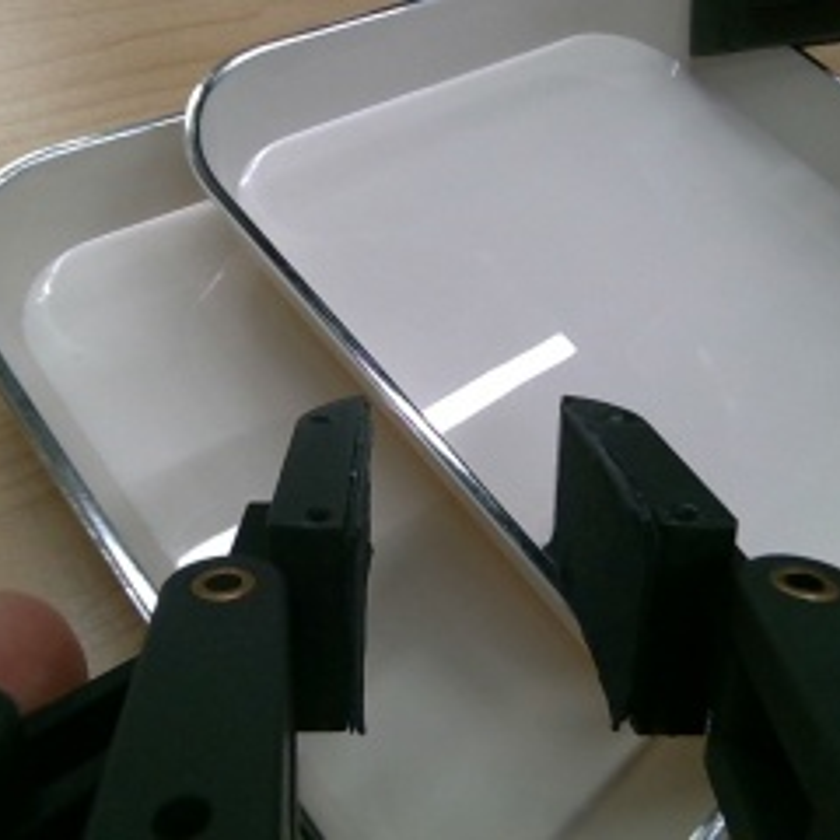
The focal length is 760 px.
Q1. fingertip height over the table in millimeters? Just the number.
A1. 31

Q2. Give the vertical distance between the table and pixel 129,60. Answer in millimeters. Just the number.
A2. 0

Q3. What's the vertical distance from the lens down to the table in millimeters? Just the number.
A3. 125

